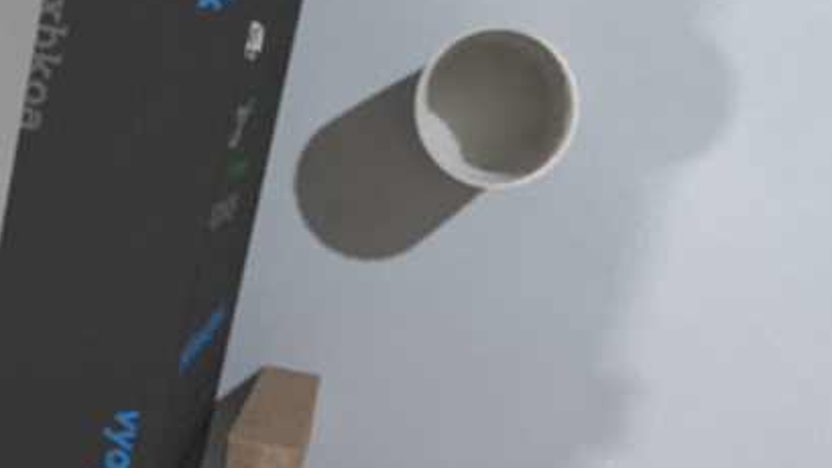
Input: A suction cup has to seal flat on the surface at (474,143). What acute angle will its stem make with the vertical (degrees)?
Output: 0 degrees.
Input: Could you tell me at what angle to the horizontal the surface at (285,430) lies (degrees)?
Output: 90 degrees.
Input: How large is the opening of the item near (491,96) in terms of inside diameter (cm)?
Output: 4.5cm.
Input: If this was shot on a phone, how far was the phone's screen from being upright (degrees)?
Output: 82 degrees.
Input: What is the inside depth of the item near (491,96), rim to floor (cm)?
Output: 3.1cm.
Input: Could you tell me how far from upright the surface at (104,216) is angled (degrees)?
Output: 90 degrees.
